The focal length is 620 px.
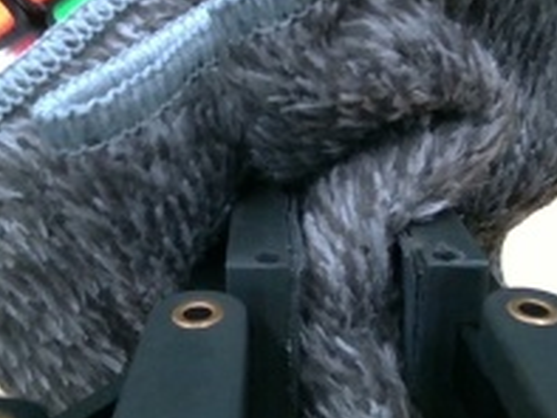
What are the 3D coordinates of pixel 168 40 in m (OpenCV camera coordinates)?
(-0.014, -0.021, 0.076)

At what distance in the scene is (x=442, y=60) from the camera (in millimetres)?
80

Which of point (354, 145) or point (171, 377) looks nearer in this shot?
point (171, 377)

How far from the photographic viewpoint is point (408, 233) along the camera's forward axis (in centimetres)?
8.1

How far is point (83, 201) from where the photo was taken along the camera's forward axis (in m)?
0.080

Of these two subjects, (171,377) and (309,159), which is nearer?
(171,377)

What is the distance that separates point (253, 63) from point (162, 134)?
0.015 metres

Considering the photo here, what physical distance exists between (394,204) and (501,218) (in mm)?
24

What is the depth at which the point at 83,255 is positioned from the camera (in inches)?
3.27

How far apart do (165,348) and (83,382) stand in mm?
30

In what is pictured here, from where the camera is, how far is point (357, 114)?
80 millimetres

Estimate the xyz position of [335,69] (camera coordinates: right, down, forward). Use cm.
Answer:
(0.7, -1.8, 7.8)

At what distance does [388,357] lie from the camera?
3.14 inches

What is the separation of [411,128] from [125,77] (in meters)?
0.038

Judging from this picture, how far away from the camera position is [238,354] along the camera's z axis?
2.47 inches

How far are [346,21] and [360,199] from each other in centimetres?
2.3

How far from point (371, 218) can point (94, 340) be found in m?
0.042

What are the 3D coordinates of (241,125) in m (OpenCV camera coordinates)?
(-0.005, -0.011, 0.082)

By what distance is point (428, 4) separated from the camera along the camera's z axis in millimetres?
81

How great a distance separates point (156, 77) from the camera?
75 millimetres
